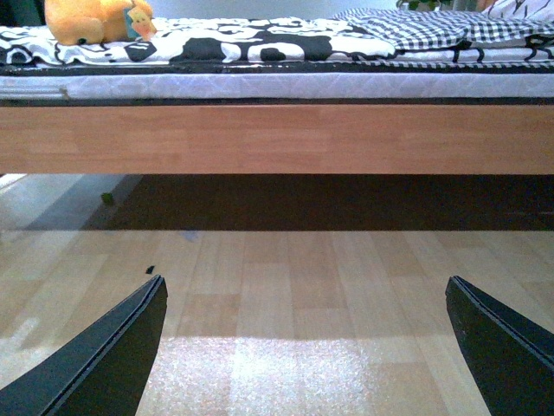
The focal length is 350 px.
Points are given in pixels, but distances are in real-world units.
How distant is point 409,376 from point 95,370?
705 millimetres

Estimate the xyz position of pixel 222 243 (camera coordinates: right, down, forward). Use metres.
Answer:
(-0.164, 0.099, 1.040)

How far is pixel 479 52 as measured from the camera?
0.818 m

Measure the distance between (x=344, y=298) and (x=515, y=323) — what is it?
81.2cm

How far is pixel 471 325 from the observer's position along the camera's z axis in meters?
0.089

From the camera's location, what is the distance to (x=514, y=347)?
7.6 cm

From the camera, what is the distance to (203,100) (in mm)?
815

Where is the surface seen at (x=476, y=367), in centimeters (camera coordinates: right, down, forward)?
(5.2, 4.1, 8.8)

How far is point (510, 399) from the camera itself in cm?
7.8

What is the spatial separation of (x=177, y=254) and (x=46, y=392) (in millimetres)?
976

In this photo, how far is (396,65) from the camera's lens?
0.816 m

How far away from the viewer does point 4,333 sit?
2.521ft

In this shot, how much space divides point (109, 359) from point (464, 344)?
0.089 m

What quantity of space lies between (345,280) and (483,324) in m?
0.848

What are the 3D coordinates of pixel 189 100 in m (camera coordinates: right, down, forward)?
(-0.209, -0.263, 0.815)

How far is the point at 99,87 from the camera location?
79.6 centimetres

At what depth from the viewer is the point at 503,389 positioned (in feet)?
0.263
